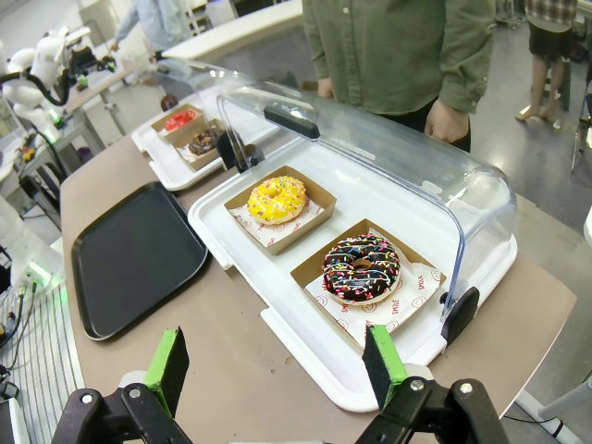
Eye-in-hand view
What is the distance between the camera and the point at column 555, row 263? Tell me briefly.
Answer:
Close to 43.7 in.
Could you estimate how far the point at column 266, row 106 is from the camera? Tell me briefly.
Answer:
About 14.2 in.
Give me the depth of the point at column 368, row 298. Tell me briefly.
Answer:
Roughly 14.4 in.
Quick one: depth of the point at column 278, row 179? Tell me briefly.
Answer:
Around 20.9 in.
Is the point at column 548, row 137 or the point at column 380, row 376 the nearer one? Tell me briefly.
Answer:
The point at column 380, row 376 is in front.
